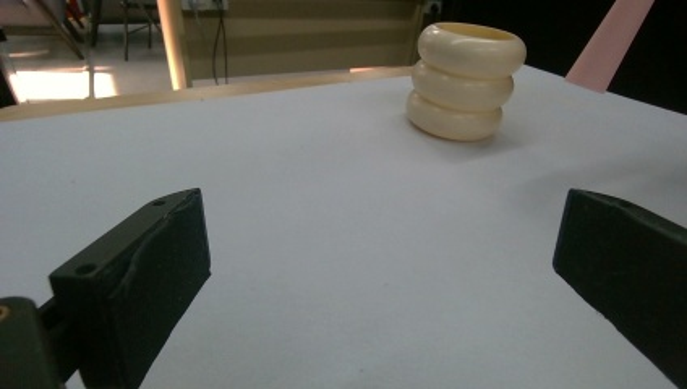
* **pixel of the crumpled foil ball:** Not in the image.
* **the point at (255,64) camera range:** 153 cm.
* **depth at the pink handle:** 26 cm.
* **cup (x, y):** (465,80)
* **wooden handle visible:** Nope.
